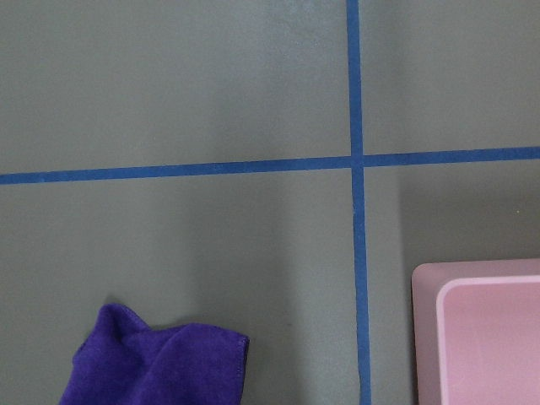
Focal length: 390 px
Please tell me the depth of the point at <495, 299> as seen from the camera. 0.310 m
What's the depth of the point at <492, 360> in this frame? 0.309 m
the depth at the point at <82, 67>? 0.355 m
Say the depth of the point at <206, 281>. 0.347 m
